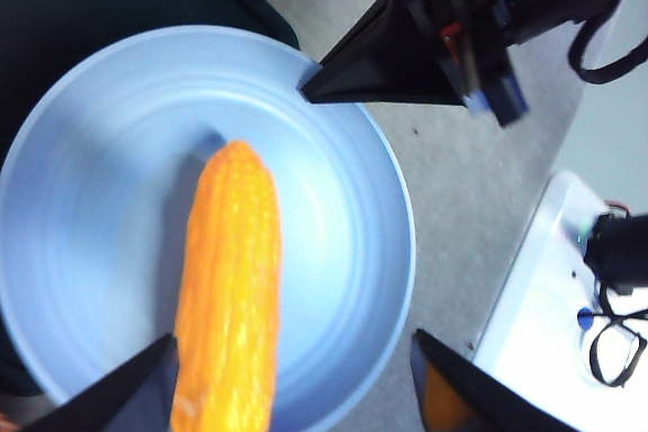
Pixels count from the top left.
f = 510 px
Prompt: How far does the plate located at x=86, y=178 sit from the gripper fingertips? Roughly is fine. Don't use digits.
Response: seventeen centimetres

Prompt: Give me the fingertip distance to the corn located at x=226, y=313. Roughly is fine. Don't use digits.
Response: ten centimetres

